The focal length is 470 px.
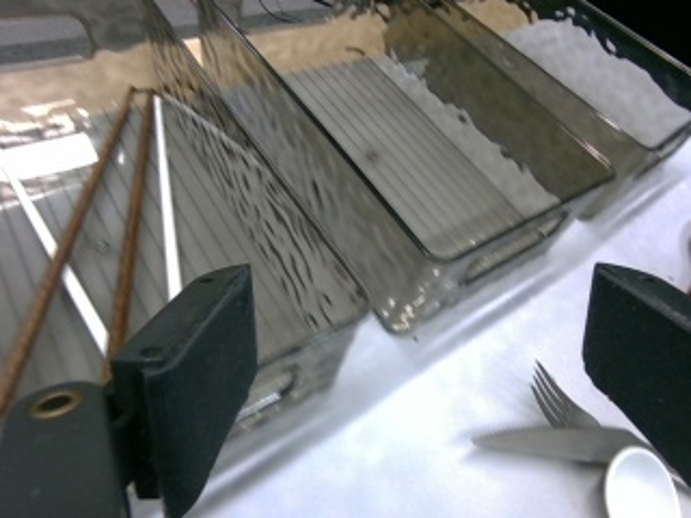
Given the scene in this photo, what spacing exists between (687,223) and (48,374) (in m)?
0.46

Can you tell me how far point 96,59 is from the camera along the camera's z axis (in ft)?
1.03

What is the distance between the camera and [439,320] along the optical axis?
279mm

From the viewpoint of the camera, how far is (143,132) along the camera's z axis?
1.039 feet

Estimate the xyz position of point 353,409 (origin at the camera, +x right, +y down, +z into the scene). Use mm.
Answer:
(4, 77, 239)

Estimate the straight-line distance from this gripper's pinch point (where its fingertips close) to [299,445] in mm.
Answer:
145

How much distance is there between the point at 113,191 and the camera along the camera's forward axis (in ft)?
0.96

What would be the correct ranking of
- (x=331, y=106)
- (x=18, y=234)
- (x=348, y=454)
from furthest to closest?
(x=331, y=106) → (x=18, y=234) → (x=348, y=454)

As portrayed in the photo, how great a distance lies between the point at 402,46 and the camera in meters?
0.39

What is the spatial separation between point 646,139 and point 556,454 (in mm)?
337

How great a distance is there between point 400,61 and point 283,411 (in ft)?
1.01

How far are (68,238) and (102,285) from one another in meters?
0.03

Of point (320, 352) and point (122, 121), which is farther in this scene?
point (122, 121)

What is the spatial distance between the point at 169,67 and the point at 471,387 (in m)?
0.27

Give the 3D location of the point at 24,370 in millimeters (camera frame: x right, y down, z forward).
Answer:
(-144, 50, 223)

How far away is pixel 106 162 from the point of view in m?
0.30

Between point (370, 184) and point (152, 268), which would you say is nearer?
point (370, 184)

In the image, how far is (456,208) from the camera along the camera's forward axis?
334 mm

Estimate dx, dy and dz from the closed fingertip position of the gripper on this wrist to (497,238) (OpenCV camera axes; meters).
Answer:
(0.055, -0.018, 0.109)

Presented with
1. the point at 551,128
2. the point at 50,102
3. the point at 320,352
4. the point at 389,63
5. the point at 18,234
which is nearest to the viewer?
the point at 320,352

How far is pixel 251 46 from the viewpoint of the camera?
0.28 meters

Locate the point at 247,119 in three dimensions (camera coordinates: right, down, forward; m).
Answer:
(-0.065, -0.094, 0.322)

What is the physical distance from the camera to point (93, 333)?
236mm

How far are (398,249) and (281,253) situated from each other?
0.217 feet

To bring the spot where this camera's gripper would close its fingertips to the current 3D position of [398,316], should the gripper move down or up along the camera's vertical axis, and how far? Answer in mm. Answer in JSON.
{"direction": "down", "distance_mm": 23}

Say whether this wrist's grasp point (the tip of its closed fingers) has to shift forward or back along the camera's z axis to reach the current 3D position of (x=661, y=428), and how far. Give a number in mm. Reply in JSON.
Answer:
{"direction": "back", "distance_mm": 38}

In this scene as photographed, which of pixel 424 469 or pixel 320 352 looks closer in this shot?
pixel 320 352
